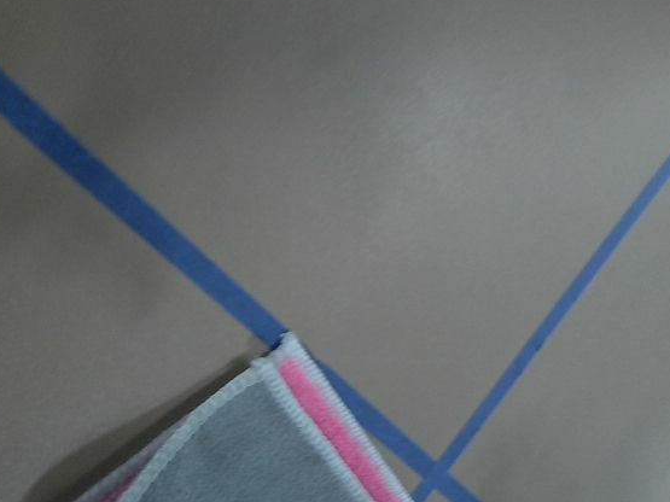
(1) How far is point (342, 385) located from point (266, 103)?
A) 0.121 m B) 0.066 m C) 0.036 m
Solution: A
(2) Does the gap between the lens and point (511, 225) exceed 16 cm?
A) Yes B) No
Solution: A
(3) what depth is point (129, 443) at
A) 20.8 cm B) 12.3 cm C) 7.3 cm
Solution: A
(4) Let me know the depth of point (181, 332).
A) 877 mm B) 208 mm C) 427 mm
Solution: B
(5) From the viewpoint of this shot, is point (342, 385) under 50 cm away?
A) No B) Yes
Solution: B
